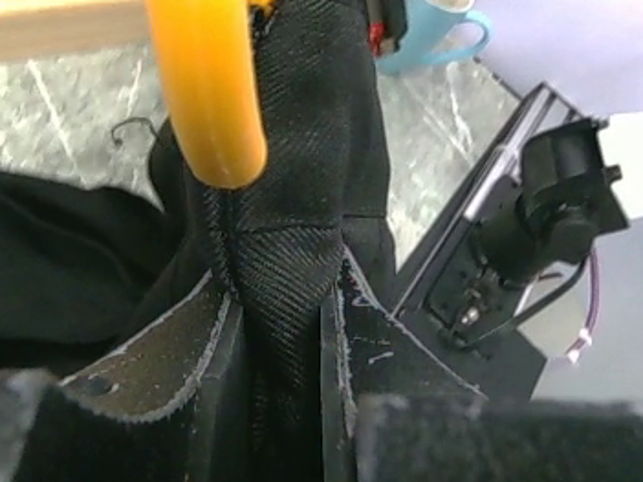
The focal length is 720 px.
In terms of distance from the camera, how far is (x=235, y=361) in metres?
0.09

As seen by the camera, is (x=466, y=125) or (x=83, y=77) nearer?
(x=83, y=77)

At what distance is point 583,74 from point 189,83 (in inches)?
31.77

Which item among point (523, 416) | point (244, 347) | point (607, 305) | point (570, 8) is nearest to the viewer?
point (523, 416)

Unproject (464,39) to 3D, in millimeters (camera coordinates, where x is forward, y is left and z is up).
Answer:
(696, -142, 200)

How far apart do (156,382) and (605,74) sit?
808 millimetres

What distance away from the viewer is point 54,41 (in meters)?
0.51

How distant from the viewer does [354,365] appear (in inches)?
3.37

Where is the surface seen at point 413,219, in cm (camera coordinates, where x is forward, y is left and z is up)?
(61.7, -7.9, 2.0)

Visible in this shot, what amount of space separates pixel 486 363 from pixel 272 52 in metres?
0.50

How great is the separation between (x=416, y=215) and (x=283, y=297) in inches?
20.66

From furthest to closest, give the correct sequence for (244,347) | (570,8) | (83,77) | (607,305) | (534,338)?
(570,8)
(607,305)
(534,338)
(83,77)
(244,347)

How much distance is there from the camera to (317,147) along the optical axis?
0.341 ft

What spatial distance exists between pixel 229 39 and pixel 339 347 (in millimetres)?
41

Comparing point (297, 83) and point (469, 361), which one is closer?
point (297, 83)

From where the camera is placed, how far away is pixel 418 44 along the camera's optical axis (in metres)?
0.66

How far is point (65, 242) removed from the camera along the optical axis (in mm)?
410

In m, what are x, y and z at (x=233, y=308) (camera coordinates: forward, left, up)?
(0.105, 0.013, -0.010)

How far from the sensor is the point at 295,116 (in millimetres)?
103

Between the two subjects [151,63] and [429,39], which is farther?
[429,39]

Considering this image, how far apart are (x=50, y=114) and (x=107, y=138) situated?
0.137 feet

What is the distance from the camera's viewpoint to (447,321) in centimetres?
56.5

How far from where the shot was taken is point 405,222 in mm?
609
